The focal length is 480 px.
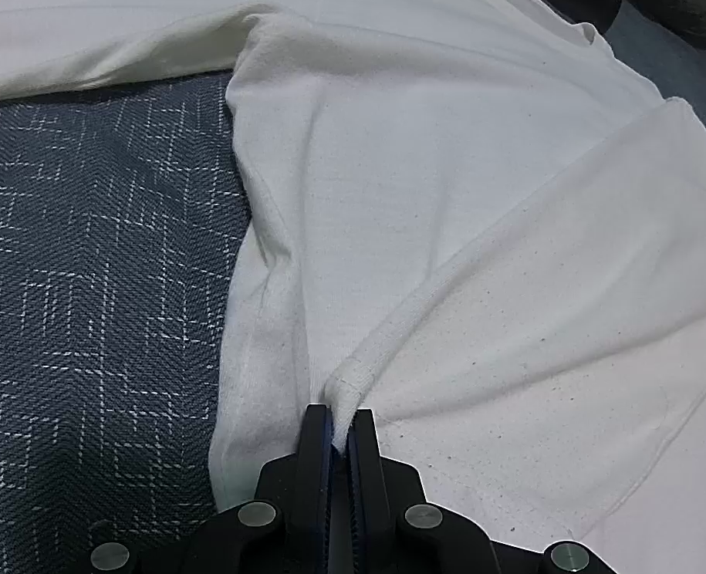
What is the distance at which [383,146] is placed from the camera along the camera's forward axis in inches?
6.54

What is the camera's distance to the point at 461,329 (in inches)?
5.58

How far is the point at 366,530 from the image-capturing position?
0.251ft

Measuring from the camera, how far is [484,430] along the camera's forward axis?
0.424 ft

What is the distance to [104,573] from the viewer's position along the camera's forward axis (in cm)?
5.9

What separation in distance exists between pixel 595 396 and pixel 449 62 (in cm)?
16.1

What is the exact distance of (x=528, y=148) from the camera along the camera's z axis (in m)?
0.209

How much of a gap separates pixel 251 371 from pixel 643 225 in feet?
0.708

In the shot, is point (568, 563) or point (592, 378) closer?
point (568, 563)

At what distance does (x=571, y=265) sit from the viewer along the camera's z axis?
17.7 centimetres

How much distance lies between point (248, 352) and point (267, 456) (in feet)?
0.081

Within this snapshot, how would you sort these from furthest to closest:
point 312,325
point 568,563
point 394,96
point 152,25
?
point 394,96 → point 152,25 → point 312,325 → point 568,563

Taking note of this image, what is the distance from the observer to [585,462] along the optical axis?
0.456 feet

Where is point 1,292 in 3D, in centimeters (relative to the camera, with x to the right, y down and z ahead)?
(-8.5, 0.1, 9.3)

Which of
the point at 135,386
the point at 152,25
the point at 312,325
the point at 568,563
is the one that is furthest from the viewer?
the point at 152,25

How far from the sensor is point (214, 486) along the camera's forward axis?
96 millimetres

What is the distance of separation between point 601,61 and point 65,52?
416mm

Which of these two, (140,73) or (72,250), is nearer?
(72,250)

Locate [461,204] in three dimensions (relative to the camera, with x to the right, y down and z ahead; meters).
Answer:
(0.040, -0.030, 0.169)

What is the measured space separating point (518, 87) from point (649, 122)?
170 millimetres

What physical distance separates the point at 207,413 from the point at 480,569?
0.069 metres

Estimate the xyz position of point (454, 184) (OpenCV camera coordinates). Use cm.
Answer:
(3.8, -3.9, 17.3)

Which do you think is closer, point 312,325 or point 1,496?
point 1,496
